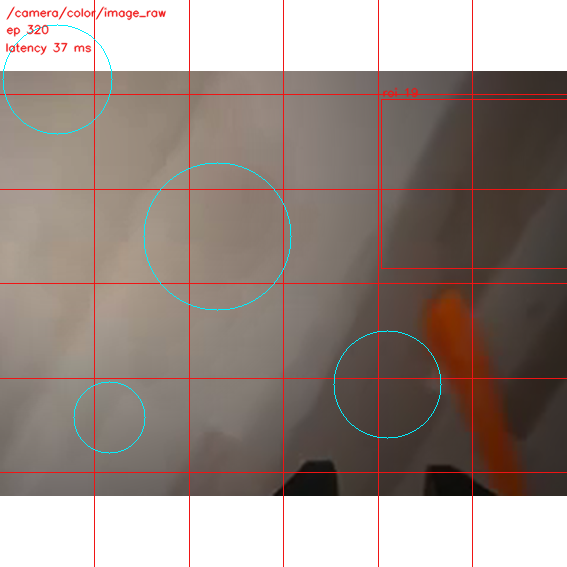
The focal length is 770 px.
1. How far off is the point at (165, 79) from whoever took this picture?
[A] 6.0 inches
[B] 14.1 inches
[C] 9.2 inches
[C]
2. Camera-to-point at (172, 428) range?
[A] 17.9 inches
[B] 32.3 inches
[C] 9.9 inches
[C]
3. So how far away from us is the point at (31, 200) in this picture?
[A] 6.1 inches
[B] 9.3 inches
[B]
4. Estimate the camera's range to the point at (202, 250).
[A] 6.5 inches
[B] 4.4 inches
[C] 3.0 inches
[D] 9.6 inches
[D]
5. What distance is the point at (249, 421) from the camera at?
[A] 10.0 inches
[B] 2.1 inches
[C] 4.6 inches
[A]
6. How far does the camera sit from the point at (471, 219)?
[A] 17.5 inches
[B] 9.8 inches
[B]
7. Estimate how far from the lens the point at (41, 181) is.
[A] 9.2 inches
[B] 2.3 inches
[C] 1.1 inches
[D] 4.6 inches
[A]
